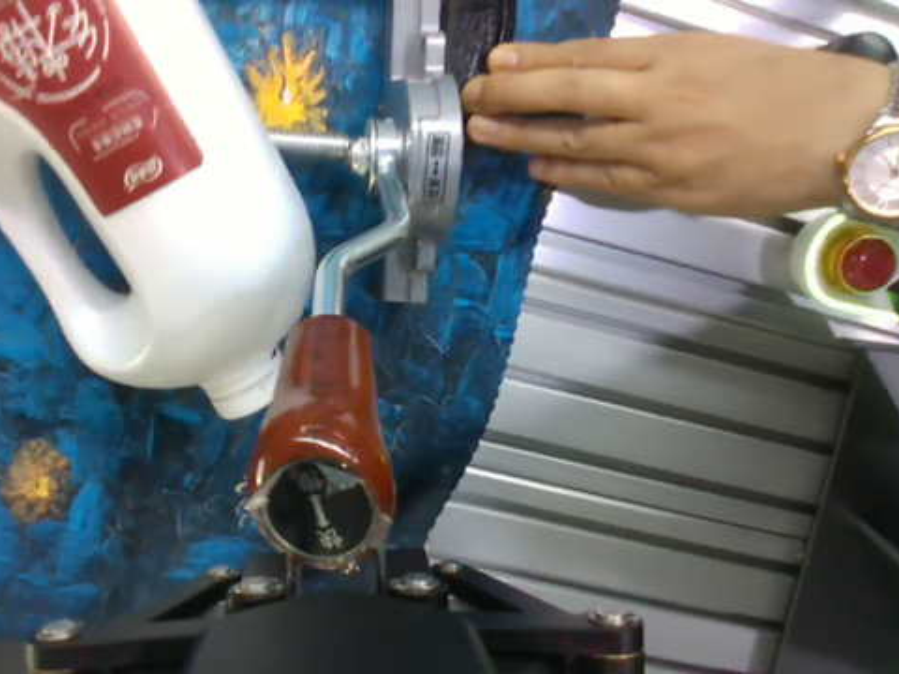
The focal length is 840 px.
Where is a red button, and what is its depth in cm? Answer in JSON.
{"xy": [868, 263], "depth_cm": 43.7}
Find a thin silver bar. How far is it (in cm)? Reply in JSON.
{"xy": [328, 285], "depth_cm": 31.5}
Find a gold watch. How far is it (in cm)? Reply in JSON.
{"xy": [890, 173], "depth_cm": 34.7}
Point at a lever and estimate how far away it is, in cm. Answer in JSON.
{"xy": [326, 397], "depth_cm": 19.9}
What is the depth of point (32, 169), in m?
0.356
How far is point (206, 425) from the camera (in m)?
0.470
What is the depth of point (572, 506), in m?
0.507
